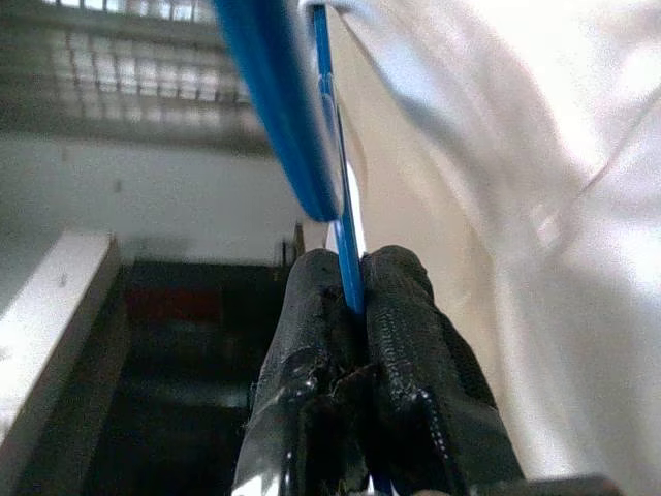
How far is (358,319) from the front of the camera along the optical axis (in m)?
0.072

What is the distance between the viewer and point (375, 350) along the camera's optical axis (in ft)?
0.214

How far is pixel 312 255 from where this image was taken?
8.8 centimetres

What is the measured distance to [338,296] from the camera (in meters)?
0.074

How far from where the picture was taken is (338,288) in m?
0.076

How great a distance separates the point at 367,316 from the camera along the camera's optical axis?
72mm

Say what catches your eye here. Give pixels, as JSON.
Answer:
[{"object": "blue wire", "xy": [346, 243]}]

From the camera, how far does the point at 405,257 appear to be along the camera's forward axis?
0.083 metres

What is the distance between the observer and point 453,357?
6.2 cm

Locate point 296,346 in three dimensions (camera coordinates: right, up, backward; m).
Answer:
(-0.005, -0.016, -0.064)

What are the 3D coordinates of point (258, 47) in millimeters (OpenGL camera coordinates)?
(-8, 23, -49)

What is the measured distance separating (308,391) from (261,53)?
0.044 m
